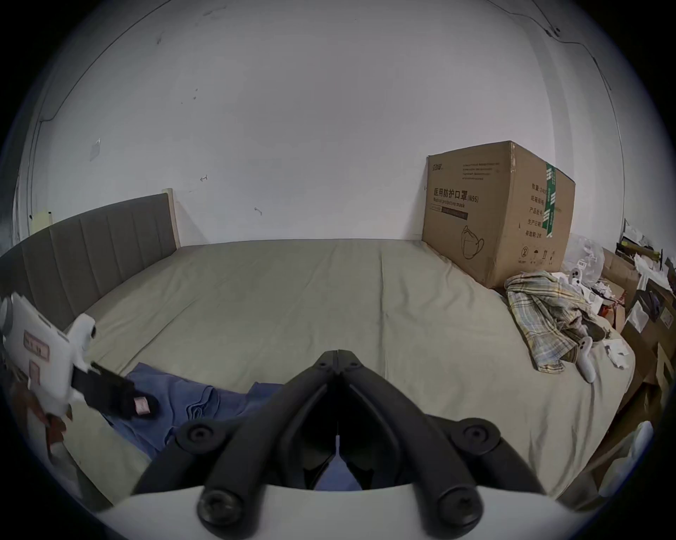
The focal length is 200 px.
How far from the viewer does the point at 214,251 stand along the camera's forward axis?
882 millimetres

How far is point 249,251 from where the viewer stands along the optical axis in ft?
2.858

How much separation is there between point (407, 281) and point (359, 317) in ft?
0.796

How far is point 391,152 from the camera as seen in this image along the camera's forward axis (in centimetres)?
90.1

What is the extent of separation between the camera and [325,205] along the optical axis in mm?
1006

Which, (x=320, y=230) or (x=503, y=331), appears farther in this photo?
(x=320, y=230)

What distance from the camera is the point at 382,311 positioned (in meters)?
0.448

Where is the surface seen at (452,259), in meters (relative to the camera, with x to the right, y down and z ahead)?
(0.503, -0.049, 0.784)

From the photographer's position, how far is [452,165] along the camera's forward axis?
28.20 inches

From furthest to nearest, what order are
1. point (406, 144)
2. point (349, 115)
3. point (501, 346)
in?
1. point (406, 144)
2. point (349, 115)
3. point (501, 346)

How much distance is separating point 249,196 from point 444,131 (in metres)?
1.145

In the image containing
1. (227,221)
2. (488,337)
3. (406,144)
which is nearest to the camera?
(488,337)

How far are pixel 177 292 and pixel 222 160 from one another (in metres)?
0.774

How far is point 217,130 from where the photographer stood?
2.596 ft

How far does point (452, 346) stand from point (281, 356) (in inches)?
12.69

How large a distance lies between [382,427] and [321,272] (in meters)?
0.594

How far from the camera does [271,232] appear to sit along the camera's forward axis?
1.049 m

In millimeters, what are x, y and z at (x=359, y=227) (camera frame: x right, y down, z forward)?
(117, -230, 1064)

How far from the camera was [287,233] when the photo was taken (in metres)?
1.055

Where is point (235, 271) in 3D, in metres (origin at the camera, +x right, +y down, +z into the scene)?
(-0.362, 0.003, 0.649)

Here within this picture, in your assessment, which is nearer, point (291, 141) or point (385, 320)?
point (385, 320)

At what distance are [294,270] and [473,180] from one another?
2.446ft

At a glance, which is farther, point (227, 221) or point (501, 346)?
point (227, 221)
